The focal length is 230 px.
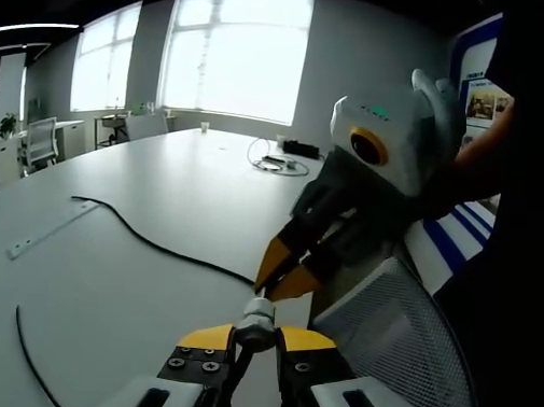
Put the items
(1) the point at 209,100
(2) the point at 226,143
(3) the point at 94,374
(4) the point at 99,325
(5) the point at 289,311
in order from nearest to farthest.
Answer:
(3) the point at 94,374
(4) the point at 99,325
(5) the point at 289,311
(2) the point at 226,143
(1) the point at 209,100

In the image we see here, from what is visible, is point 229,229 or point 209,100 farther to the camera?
point 209,100

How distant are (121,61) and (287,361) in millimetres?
4007

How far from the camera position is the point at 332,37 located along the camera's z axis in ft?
5.904

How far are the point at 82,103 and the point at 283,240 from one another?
4.784 metres

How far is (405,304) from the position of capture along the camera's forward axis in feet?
0.671

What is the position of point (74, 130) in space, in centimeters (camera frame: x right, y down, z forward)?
(-288.3, -119.4, 232.1)

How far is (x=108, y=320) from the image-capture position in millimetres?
226

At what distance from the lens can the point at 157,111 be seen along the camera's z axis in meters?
2.530

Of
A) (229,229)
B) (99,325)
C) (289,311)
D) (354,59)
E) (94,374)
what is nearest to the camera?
(94,374)

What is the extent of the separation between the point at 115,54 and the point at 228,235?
391.8cm

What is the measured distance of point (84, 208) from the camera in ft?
1.496

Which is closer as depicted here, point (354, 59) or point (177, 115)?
point (354, 59)

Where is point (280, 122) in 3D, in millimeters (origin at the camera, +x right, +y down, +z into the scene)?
(101, -870, 2328)

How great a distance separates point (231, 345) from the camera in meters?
0.083

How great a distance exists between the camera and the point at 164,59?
2.288 meters

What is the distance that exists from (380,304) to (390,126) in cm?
22.3

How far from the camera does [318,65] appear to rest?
195.5cm

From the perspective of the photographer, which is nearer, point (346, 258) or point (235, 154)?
point (346, 258)

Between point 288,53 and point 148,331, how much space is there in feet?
8.368

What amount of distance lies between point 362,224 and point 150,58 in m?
3.377

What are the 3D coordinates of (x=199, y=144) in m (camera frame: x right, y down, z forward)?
(-0.443, -0.374, 1.342)

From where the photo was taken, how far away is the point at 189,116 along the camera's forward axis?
2.516 meters
